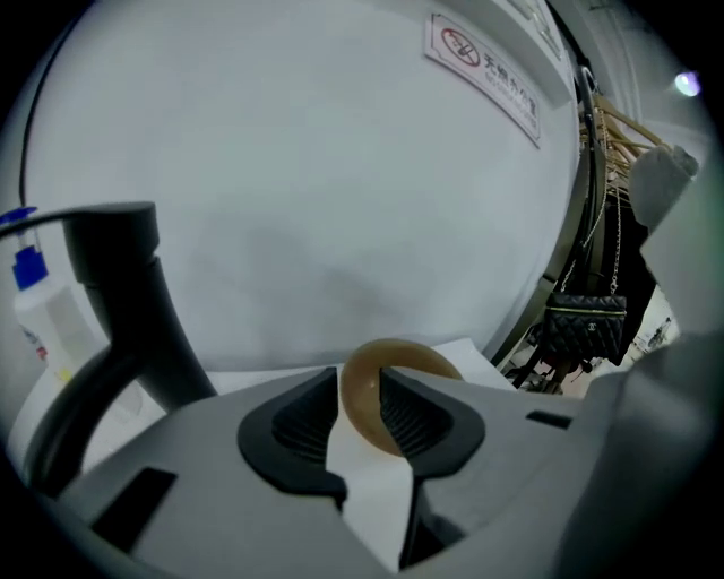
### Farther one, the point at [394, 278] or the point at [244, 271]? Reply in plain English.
the point at [394, 278]

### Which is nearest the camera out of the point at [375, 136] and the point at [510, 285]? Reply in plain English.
The closer one is the point at [375, 136].

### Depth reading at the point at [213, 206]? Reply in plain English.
110 millimetres or so.

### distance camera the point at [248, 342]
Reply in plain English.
Somewhere near 170 millimetres.

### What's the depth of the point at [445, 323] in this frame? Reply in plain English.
Maybe 241 millimetres.

